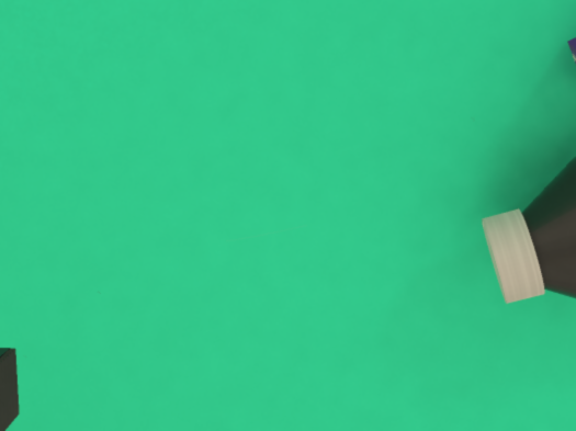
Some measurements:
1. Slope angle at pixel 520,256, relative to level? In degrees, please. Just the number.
31
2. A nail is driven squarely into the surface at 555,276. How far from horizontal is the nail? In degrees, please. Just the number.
58
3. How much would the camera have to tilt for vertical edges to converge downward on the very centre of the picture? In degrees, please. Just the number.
29
